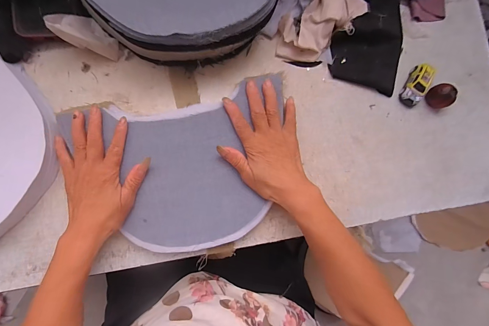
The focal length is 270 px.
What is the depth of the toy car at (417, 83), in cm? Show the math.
Opposite edges: (427, 64), (406, 107)
True span: about 7.3 cm
Span in the image = sqrt((427 - 406)^2 + (107 - 64)^2) = 48 px
Distance = focal length * true span / span in the image = 270 * 7.3 / 48 = 41.1 cm
